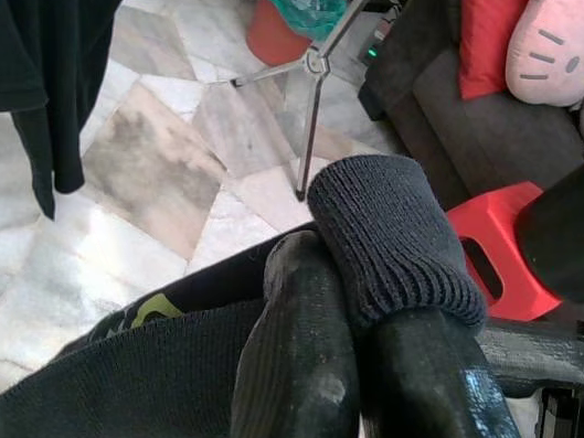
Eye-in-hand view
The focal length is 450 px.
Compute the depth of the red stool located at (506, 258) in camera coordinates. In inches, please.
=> approx. 36 in
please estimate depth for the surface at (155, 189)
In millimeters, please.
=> approx. 1066 mm
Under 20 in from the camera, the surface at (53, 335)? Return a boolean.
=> false
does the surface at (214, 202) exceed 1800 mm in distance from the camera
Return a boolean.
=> false
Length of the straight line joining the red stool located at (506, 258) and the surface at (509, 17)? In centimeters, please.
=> approx. 65 cm
